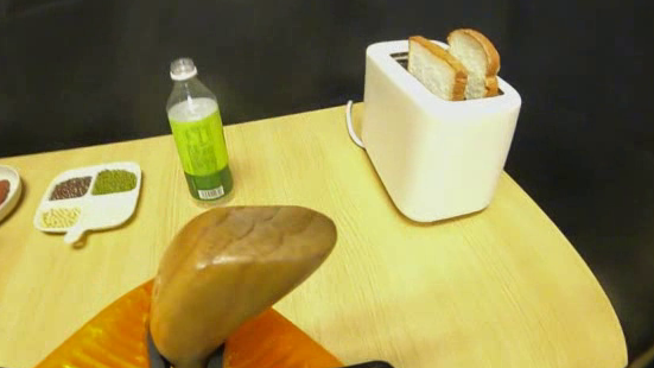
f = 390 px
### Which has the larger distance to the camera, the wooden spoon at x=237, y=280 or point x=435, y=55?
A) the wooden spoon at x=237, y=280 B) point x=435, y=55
B

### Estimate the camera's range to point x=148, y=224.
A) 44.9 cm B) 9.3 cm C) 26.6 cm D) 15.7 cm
A

